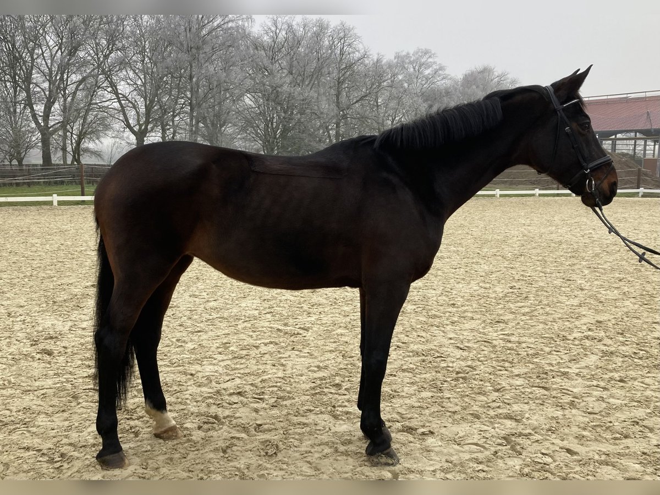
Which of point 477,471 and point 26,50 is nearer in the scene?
point 477,471

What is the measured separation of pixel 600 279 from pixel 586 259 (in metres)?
1.57

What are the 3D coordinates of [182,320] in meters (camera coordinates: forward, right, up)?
(5.12, -1.68, -0.83)

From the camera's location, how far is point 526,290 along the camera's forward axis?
6.33 meters

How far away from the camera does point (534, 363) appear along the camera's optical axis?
3.94m

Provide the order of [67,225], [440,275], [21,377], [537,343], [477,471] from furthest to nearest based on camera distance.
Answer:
[67,225]
[440,275]
[537,343]
[21,377]
[477,471]

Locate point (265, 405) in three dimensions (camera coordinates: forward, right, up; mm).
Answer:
(3260, -464, -1146)

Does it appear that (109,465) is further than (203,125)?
No

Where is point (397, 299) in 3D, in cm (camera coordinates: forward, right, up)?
(260, 39, -30)

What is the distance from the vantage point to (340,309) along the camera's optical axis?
220 inches

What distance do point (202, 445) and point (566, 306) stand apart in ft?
15.4

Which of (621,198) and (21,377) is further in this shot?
(621,198)

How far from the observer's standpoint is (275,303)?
585 cm

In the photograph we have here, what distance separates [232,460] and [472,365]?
224cm

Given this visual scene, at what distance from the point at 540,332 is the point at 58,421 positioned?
436 cm

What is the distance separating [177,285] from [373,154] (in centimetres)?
492

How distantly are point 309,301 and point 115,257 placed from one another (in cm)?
359

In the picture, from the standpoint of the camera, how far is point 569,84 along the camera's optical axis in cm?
275

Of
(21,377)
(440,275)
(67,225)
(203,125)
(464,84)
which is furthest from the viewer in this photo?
(464,84)

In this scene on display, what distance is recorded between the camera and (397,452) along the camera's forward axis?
106 inches

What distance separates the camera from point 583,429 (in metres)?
2.88

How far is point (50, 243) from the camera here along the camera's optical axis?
960 centimetres

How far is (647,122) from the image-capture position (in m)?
31.6
